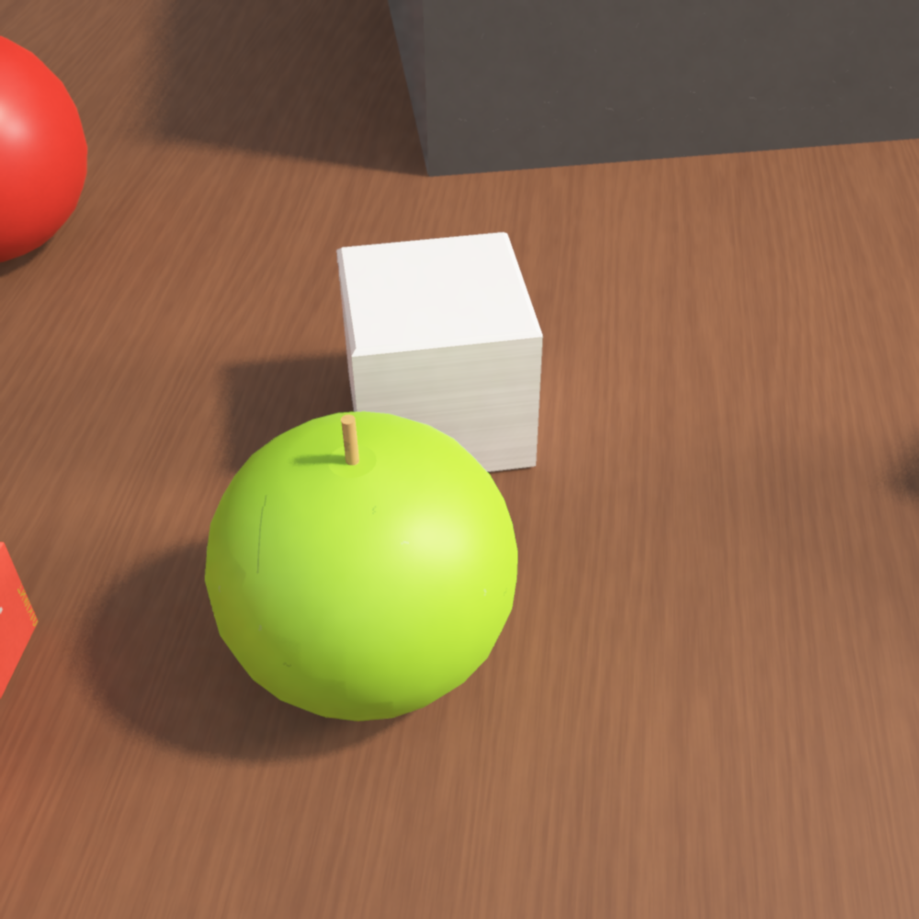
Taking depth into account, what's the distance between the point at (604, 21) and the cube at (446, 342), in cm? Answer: about 17 cm
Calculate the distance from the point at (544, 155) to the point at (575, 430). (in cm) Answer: about 14 cm
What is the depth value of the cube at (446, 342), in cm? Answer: about 25 cm
